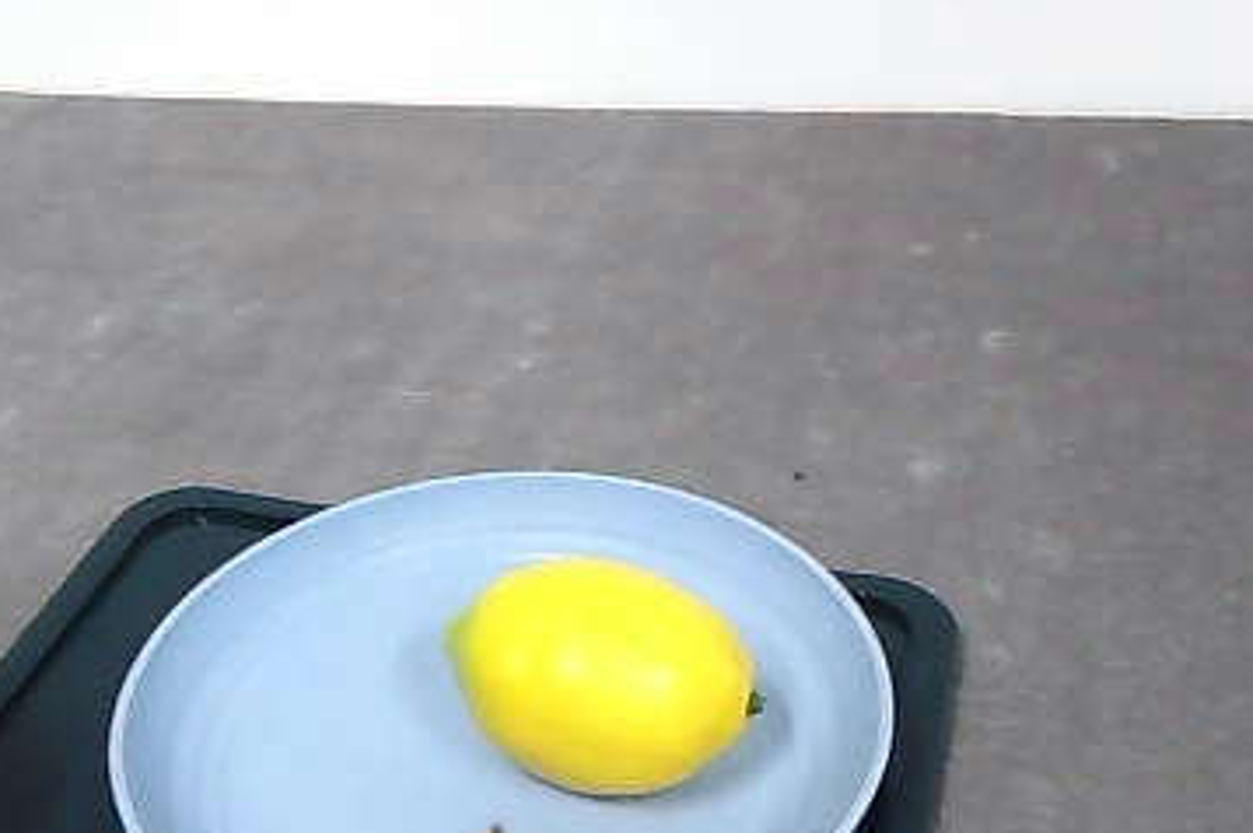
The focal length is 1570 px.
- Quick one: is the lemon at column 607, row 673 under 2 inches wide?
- no
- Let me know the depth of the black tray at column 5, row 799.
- 17.1 inches
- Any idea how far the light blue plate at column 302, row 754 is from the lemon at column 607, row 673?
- 3.8 inches
